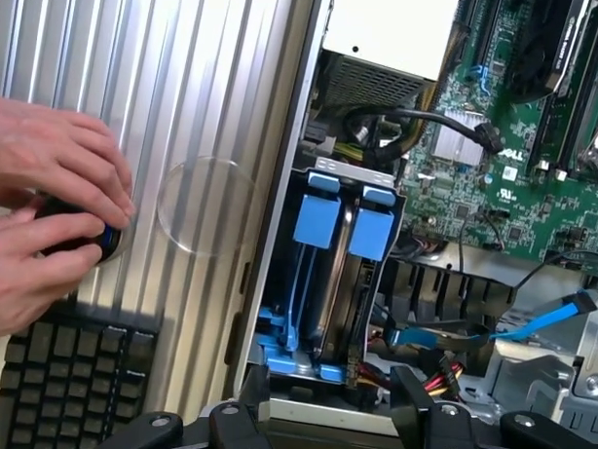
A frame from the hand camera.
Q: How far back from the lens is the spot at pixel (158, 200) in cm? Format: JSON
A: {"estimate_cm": 35.9}
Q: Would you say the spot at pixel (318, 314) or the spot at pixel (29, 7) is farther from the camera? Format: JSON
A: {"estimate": "spot at pixel (29, 7)"}
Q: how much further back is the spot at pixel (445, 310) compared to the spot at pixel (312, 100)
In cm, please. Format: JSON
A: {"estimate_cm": 6.4}
